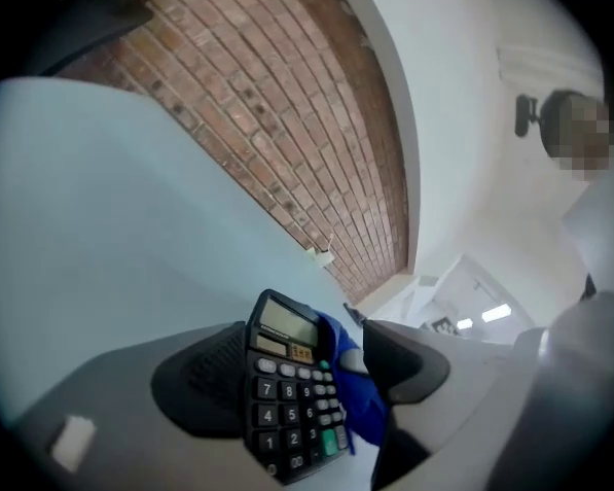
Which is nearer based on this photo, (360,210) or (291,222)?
(291,222)

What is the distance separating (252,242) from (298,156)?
1.267 ft

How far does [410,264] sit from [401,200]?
87.1 centimetres

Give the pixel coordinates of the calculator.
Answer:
(288,400)

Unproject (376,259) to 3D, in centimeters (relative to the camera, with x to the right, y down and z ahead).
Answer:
(57.9, 11.8, 121.8)

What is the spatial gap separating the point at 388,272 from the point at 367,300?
42.8 cm

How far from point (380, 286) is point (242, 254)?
5.780 ft

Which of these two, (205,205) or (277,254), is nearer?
(205,205)

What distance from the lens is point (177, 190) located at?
0.181 m

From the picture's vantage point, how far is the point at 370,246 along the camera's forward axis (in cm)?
105.8

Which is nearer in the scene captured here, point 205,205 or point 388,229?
point 205,205

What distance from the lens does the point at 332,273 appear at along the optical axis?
1058 millimetres

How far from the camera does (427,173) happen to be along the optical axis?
2.041 ft

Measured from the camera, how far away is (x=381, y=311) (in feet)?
5.435

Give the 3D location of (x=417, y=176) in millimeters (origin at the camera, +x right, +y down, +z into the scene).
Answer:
(542, -344, 640)

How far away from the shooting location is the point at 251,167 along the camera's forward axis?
1.578 ft

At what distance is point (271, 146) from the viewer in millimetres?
463

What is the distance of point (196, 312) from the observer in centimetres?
11.1
